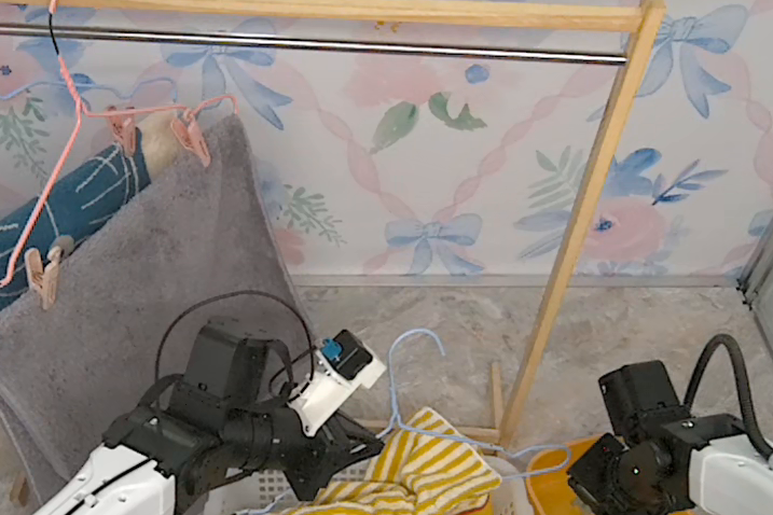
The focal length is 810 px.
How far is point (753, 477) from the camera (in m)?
0.60
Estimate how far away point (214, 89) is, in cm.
102.2
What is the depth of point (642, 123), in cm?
105.5
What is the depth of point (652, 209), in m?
1.17
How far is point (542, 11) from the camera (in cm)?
57.5
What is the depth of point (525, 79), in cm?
101.9
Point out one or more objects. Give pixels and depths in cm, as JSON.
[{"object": "grey terry towel", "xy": [197, 246], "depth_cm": 85.0}, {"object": "pink wire hanger", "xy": [11, 278], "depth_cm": 65.5}]
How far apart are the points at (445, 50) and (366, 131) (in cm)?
47.7
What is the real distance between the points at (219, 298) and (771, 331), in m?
0.97
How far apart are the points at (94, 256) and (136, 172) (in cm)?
14.9
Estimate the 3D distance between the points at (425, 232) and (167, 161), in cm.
48.1
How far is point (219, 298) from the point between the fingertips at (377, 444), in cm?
23.4
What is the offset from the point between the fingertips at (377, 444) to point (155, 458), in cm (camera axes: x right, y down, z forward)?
-17.5, -1.1, -20.9
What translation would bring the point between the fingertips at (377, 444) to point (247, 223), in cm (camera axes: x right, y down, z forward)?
-14.2, -24.2, 14.6
